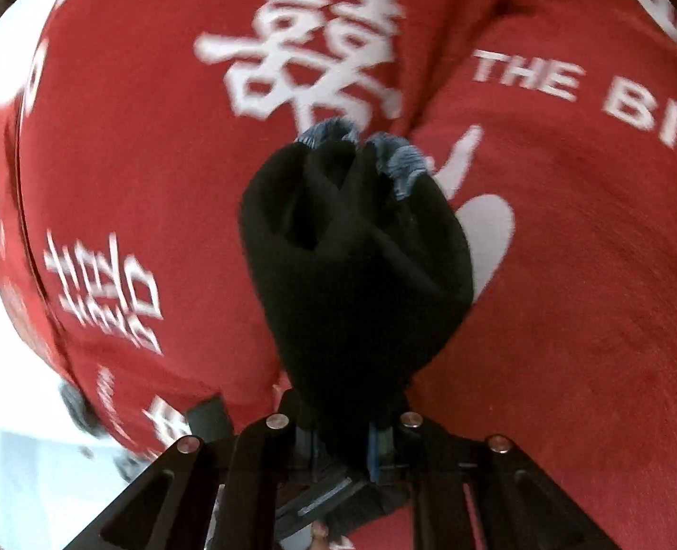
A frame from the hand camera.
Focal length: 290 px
distance from camera to point 462,394 = 163 mm
point 229,90 camera depth = 201 mm
more distant of point 144,153 / point 187,400 = point 187,400
depth reading for point 486,179 = 172 mm
